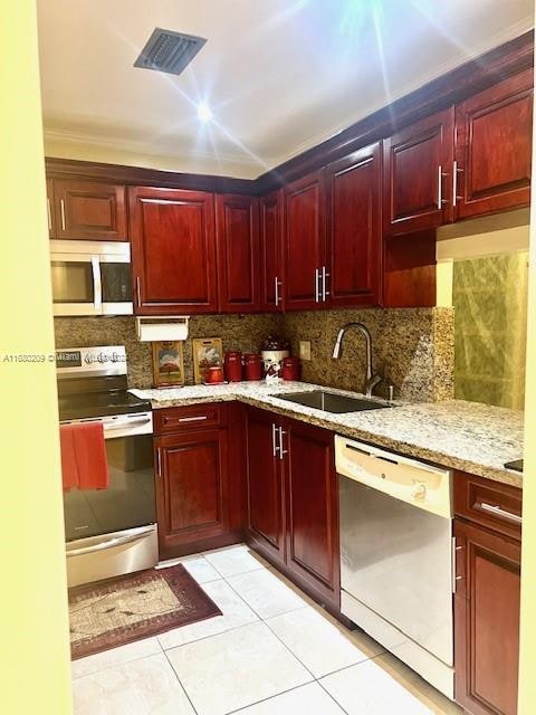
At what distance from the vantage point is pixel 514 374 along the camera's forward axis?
225 centimetres

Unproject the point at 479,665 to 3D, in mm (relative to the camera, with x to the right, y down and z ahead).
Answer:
(636, 924, 1510)

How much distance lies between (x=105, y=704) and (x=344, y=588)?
3.26 ft

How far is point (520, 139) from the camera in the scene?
5.33 feet

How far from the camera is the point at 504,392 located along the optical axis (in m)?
2.31

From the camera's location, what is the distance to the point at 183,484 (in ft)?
9.24

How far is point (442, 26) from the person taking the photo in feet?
6.19

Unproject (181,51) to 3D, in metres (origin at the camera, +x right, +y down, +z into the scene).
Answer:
(-0.35, -1.22, 2.01)

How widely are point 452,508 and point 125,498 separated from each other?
1.70 metres

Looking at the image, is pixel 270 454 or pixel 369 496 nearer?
pixel 369 496

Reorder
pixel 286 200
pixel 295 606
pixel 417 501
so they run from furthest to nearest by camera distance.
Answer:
pixel 286 200 → pixel 295 606 → pixel 417 501

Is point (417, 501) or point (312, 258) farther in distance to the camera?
point (312, 258)

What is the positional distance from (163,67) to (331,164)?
902 millimetres

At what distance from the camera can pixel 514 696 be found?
55.1 inches

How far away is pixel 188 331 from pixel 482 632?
7.70 feet

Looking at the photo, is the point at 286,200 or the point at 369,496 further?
the point at 286,200

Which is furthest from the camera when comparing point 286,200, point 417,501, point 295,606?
point 286,200

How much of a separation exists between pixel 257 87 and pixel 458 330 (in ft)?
4.91

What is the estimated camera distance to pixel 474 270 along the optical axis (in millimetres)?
2398

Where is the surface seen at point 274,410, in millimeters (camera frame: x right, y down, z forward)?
(31, 266, 2523)

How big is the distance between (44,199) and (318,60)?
6.79 ft

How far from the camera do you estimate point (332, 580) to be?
2.20 m

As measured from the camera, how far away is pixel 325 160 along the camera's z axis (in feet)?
8.41
